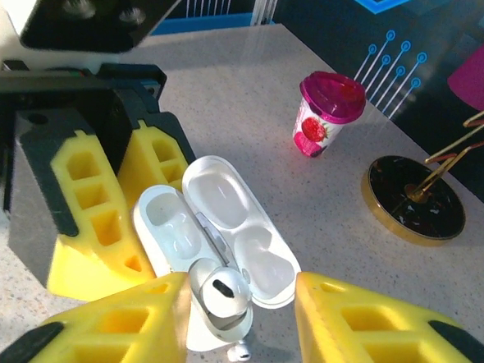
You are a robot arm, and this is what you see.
the pink-lidded strawberry cup near (332, 103) forward separation from the gripper tips along the gripper's axis (centimeters)	36.1
TCP lateral offset to the pink-lidded strawberry cup near (332, 103) (centimeters; positive means right)	12.5
